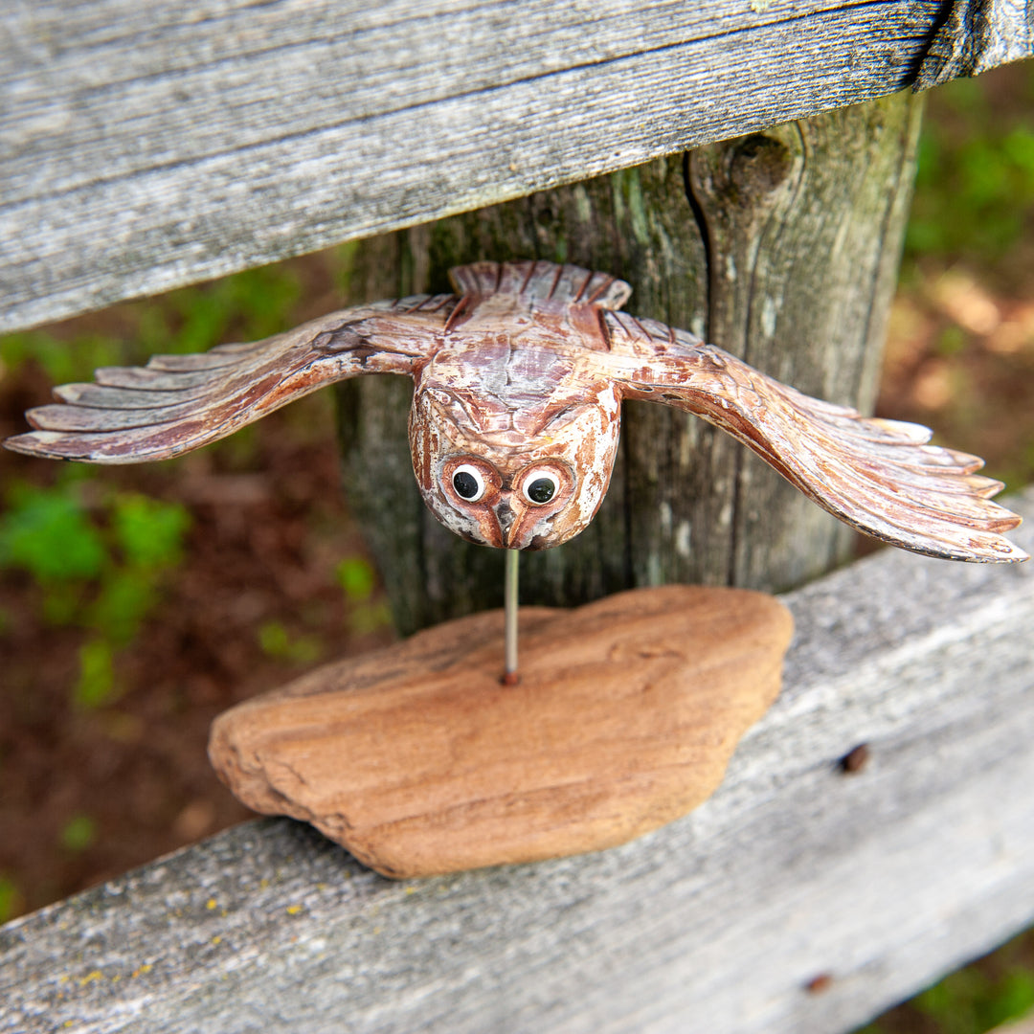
1. closer to camera: the driftwood base located at [524, 742] or the owl sculpture located at [533, 414]?
Between the driftwood base located at [524, 742] and the owl sculpture located at [533, 414], the lens is nearest to the owl sculpture.
2. So is the outstretched wing located at [823, 446] further from the camera than 10 inches, would you say?
Yes.
3. Find the distance between the driftwood base located at [524, 742] and the outstretched wing located at [823, 446]. Roughly is fine.
The distance from the driftwood base located at [524, 742] to the outstretched wing located at [823, 446] is 5 inches.
4. Please tell me the depth of the owl head located at [513, 463] as seen from the camera. Roughly is fine.
Measured from the camera, the owl head located at [513, 463] is 13 inches away.
5. Give me the range from the camera to the spot at [896, 595]. Roughly is fine.
Seen from the camera, the spot at [896, 595] lies at a depth of 18 inches.
6. What depth would a depth sensor at the camera report for the spot at [947, 765]? Roughly is fine.
From the viewpoint of this photo, the spot at [947, 765] is 20 inches away.
7. How far away does the spot at [304, 70] sit from the point where this was shot? Roughly is fine.
Relative to the camera, the spot at [304, 70] sits at a depth of 11 inches.
8. Give the depth of the spot at [560, 114] relative to the camera. Roughly is fine.
The camera is separated from the spot at [560, 114] by 12 inches.
